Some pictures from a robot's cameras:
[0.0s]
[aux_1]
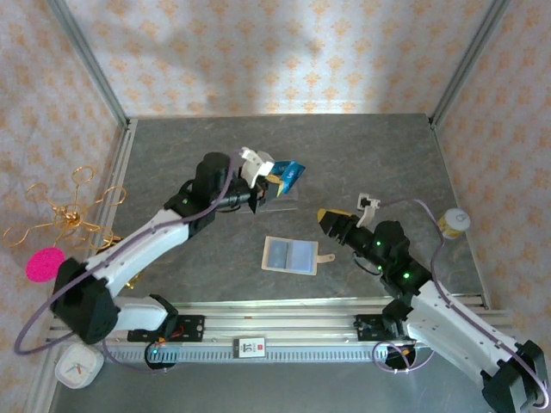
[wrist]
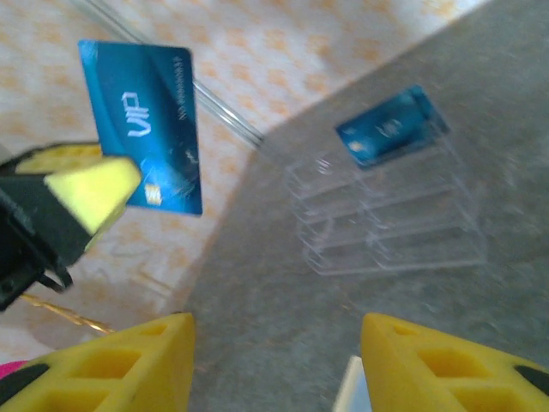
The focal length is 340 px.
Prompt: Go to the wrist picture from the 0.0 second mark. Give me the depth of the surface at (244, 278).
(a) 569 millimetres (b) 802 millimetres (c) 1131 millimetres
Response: a

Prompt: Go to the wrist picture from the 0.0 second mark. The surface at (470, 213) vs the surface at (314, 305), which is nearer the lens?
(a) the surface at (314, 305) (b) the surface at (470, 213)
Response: b

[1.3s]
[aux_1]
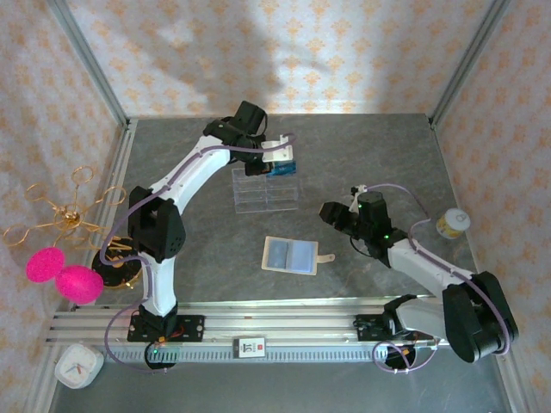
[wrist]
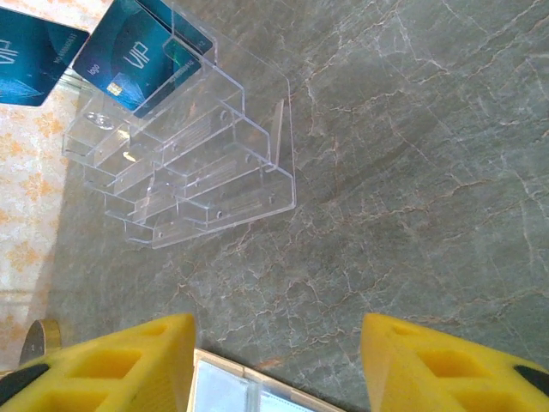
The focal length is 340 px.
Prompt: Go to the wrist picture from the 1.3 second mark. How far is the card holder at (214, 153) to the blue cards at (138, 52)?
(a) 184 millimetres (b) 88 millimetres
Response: b

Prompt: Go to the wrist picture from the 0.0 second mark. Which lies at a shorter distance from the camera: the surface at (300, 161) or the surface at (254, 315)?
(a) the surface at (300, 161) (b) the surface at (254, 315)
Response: b

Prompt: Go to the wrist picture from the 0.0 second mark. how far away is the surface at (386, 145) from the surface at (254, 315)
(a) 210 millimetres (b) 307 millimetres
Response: b

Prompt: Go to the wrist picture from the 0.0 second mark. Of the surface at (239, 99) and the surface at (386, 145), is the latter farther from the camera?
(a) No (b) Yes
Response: a

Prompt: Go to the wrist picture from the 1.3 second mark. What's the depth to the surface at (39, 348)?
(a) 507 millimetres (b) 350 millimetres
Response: a

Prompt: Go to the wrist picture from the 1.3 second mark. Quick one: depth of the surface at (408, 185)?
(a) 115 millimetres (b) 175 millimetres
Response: b

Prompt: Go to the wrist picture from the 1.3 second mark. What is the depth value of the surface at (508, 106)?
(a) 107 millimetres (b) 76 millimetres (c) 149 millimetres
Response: c

